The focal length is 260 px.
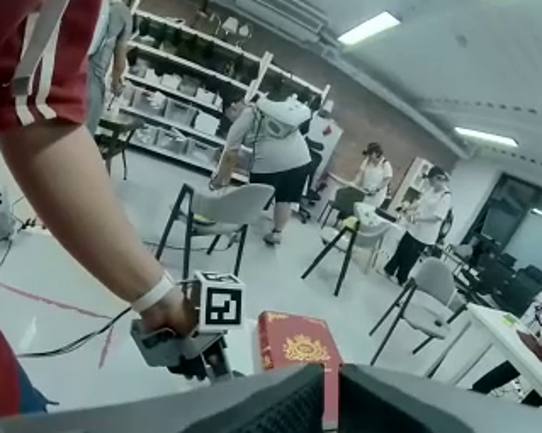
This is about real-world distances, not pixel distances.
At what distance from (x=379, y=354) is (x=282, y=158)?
160.6cm

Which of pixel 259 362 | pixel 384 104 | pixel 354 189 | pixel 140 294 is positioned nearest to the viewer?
pixel 140 294

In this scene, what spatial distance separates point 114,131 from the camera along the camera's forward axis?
2.130 meters

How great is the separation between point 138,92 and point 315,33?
260.5 centimetres

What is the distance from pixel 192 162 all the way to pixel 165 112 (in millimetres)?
816

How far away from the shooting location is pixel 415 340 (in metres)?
1.837

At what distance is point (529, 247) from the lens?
9.906ft

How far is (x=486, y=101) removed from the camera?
2.710m

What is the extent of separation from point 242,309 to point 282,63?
437.9cm

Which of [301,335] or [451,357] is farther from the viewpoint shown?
[451,357]

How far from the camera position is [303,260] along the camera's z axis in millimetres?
2634

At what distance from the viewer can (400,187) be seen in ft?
15.904

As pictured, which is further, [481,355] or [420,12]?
[420,12]

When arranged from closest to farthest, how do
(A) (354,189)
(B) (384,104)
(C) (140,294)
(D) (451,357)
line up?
(C) (140,294) → (D) (451,357) → (A) (354,189) → (B) (384,104)

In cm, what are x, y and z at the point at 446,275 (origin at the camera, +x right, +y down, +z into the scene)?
(124.9, 42.1, 153.3)

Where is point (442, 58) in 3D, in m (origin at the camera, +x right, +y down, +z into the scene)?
(2.069, -2.111, 2.562)

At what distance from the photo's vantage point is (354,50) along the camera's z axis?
375.6 centimetres

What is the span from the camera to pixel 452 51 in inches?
89.90

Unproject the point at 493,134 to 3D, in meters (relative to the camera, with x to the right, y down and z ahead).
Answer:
(3.234, -1.333, 2.873)

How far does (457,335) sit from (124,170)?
139.83 inches

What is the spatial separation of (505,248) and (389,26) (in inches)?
169.43

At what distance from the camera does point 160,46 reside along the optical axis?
3283 millimetres

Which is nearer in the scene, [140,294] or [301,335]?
[140,294]
